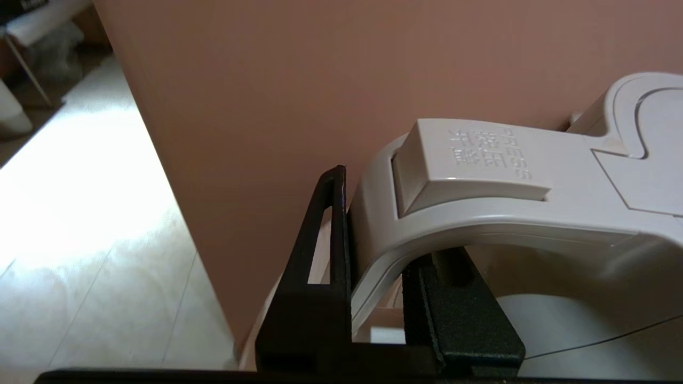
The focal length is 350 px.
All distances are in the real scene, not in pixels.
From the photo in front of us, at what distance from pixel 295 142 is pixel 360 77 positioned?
11.5cm

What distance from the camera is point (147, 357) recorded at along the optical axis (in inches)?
45.17

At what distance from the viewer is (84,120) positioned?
6.601 feet

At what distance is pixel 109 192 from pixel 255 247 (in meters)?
1.452

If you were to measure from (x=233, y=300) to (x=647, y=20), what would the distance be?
31.97 inches

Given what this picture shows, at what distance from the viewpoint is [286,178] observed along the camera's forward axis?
48.1 centimetres

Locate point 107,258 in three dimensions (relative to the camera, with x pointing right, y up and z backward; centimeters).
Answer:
(-95.5, -24.9, -140.9)

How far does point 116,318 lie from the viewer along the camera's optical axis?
123.5 centimetres

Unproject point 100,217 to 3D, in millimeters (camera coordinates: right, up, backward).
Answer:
(-1084, -92, -1554)

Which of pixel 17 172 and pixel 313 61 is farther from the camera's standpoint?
pixel 17 172

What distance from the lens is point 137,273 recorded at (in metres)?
1.371

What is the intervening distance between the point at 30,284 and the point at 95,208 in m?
0.401

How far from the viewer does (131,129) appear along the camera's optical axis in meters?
2.005

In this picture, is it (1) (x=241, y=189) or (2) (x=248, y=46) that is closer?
(2) (x=248, y=46)

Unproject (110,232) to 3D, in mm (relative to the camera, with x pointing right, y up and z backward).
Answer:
(-1005, -154, -1501)

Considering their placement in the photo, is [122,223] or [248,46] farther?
[122,223]

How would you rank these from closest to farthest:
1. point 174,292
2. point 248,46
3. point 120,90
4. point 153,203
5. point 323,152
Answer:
1. point 248,46
2. point 323,152
3. point 174,292
4. point 153,203
5. point 120,90

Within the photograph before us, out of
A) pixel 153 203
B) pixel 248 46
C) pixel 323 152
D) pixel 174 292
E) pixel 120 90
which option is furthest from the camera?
pixel 120 90

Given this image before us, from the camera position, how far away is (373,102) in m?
0.404

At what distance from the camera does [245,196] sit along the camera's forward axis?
0.495 metres

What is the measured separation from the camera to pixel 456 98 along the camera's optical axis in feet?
1.337

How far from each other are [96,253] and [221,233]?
3.924ft

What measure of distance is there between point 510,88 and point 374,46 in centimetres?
17.2
